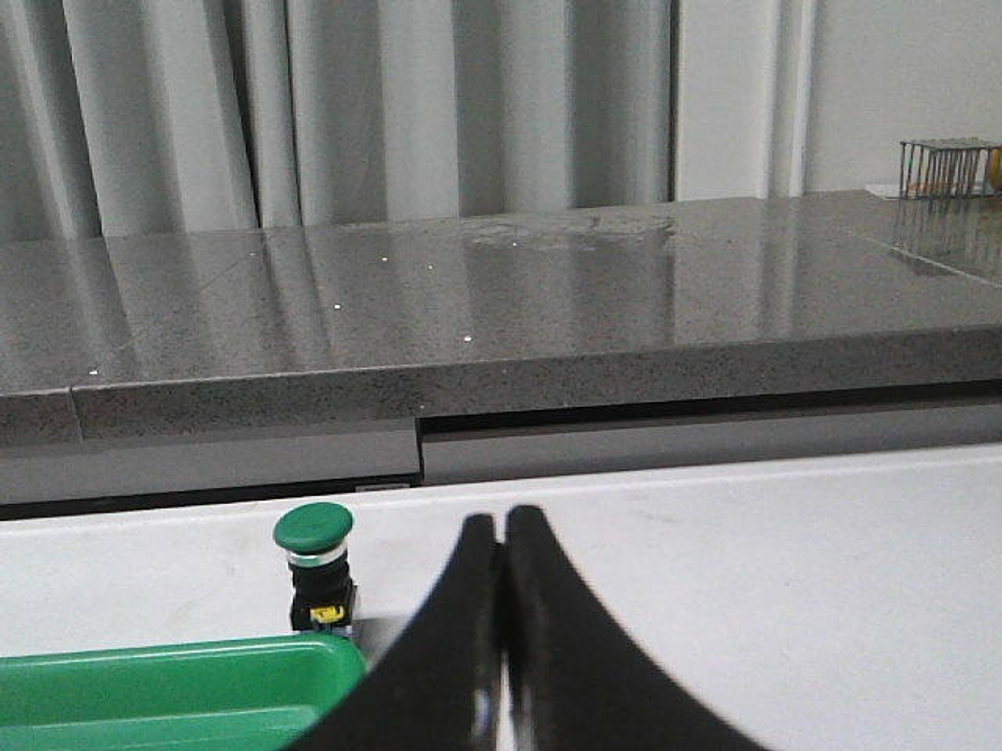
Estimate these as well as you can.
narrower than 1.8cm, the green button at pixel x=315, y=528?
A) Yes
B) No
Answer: B
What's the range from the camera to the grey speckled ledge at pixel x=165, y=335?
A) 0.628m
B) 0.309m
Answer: A
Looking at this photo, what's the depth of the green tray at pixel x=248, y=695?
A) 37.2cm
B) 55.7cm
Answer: A
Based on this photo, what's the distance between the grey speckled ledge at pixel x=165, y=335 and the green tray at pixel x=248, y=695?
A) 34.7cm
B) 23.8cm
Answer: A
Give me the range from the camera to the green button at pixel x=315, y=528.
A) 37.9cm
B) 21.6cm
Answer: A
